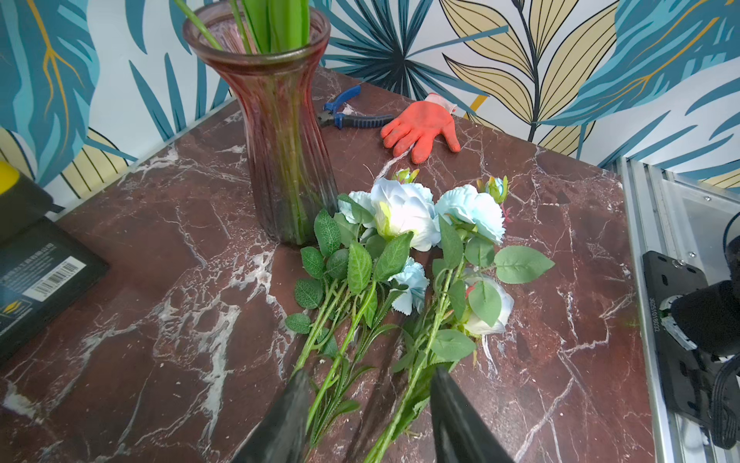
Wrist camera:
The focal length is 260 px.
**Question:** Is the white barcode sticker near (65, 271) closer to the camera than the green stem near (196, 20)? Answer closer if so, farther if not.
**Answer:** farther

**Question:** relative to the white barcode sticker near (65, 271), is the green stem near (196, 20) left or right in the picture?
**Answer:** right

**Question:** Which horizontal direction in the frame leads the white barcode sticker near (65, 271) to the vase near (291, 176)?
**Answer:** right

